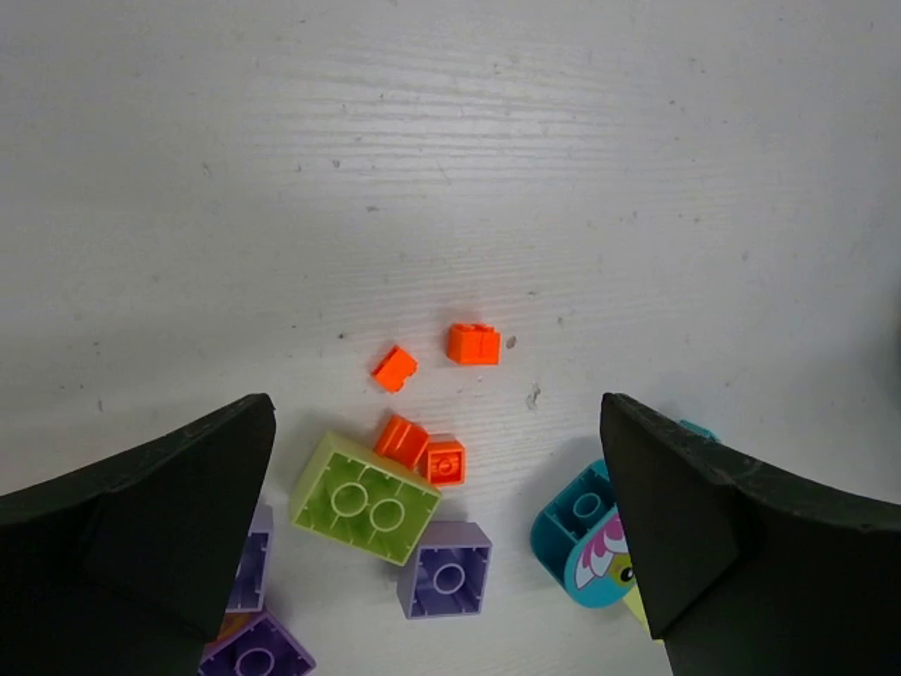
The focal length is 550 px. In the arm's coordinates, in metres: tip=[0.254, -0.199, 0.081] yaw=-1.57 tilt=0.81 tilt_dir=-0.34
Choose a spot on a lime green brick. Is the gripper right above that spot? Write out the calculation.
Lime green brick: pixel (366, 497)
Where the gripper would land: (383, 367)
Error right in the picture ≈ -0.010 m
Error up in the picture ≈ -0.045 m
Picture right, in the arm's axes = (cos(yaw), sin(yaw)) = (cos(-1.57), sin(-1.57)) = (0.001, -1.000)
Picture up, in the arm's axes = (-sin(yaw), cos(yaw)) = (1.000, 0.001)
Move = error right * picture right + error up * picture up = -0.010 * (0.001, -1.000) + (-0.045) * (1.000, 0.001) = (-0.045, 0.010) m
Target = tip + move = (0.254, -0.199) + (-0.045, 0.010) = (0.209, -0.189) m
Length of the move = sqrt((-0.045)^2 + 0.010^2) = 0.046 m
Lined up (within 0.02 m)? 0.046 >= 0.02, so no
